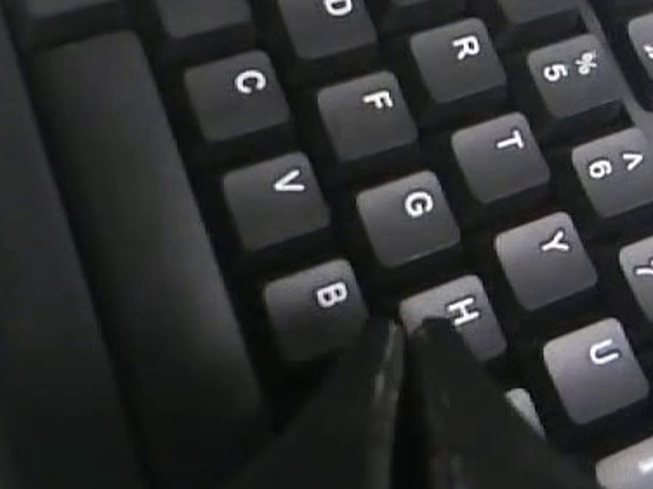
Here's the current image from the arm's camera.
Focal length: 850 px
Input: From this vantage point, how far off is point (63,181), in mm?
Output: 138mm
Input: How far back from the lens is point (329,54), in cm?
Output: 14.4cm
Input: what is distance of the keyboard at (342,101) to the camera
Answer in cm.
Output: 14.2cm
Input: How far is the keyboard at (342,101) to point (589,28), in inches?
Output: 2.0in
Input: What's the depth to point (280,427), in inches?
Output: 5.1in
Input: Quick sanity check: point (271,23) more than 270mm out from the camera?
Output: No
